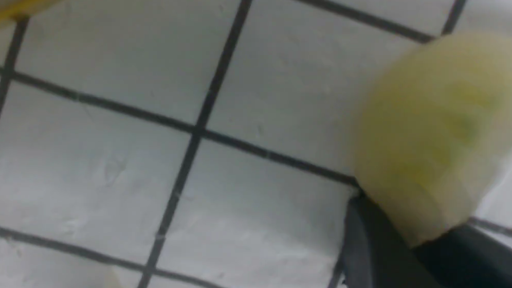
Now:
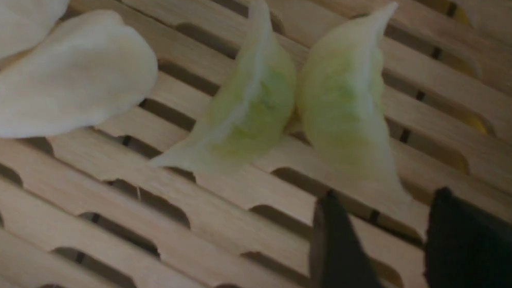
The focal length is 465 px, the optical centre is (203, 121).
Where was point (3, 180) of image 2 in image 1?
out of view
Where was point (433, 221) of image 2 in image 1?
on the gripper
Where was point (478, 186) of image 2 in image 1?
out of view
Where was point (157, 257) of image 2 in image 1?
out of view
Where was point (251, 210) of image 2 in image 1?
out of view
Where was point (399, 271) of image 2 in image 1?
out of view
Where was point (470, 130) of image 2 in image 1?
out of view
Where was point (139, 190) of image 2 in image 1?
out of view
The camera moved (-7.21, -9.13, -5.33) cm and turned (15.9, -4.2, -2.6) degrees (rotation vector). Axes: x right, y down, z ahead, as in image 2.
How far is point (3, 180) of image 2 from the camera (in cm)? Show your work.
Match in image 1: out of view, so can't triangulate
Depth ≈ 15.2 cm
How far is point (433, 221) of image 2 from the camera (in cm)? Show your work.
Match in image 1: it moves with the camera, so can't triangulate
Depth ≈ 10.1 cm
